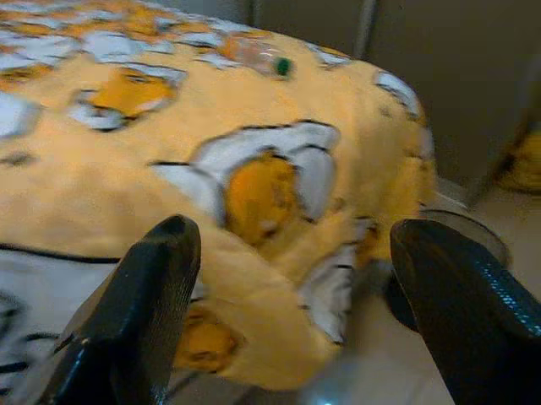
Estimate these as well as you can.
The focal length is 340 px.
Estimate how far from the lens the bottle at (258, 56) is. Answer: Approximately 23.9 in.
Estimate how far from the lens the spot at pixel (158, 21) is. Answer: Approximately 35.6 in.
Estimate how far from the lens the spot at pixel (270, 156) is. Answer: Approximately 17.9 in.
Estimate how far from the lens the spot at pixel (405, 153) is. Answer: Approximately 27.0 in.
